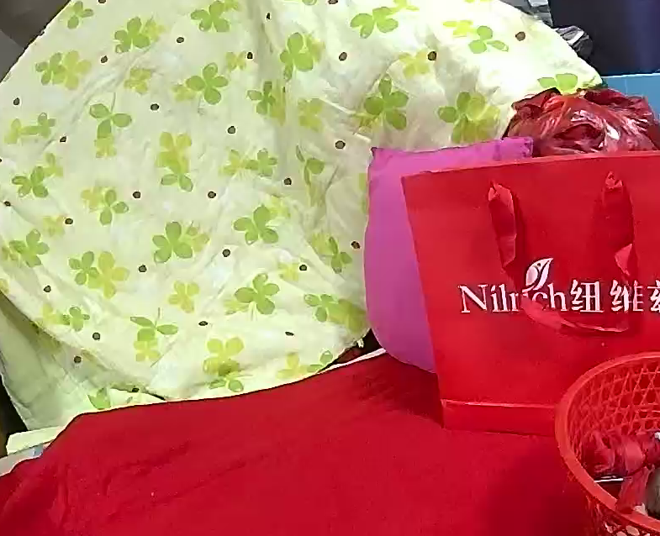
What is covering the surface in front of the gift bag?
A plain red cloth covers the surface.
So how far away from us is the spot at pixel (93, 250) in this picture? Roughly is fine.
114 cm
Please tell me the depth of the spot at pixel (488, 440) as seen from the camera. Roughly is fine.
61 cm
Can you tell me whether the green clover quilt seen at (211, 160) or the red paper gift bag seen at (563, 295) is closer to the camera?
the red paper gift bag
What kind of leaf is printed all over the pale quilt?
Clover
how far behind the spot at pixel (410, 514), depth-wise, is the pink cushion seen at (397, 260)? Roughly is fine.
31 cm
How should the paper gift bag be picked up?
Lift it gently by its ribbon handles.
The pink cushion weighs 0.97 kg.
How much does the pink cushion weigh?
0.97 kg
